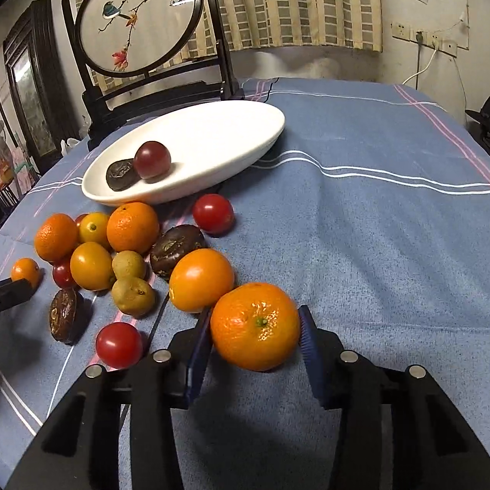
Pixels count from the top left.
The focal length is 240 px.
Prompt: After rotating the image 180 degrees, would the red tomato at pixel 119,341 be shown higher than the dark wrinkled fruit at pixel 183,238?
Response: yes

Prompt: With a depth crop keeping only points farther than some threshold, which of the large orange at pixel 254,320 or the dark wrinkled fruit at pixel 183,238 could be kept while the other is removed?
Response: the dark wrinkled fruit

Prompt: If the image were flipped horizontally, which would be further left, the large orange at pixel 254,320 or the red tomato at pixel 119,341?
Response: the large orange

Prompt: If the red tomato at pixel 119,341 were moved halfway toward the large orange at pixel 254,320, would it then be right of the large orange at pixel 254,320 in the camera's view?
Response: no

